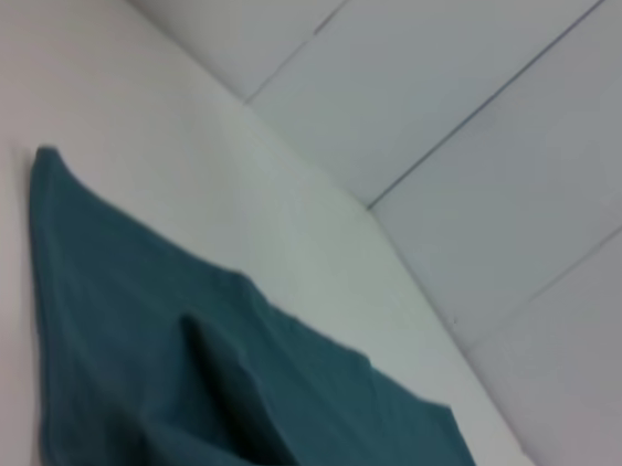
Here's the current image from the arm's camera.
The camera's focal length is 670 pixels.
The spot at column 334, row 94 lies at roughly 120 cm from the camera.
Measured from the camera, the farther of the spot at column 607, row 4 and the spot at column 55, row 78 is the spot at column 607, row 4.
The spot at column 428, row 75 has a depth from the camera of 125 cm.
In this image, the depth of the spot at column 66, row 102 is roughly 55 cm.
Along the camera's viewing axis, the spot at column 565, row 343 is 106 cm out.
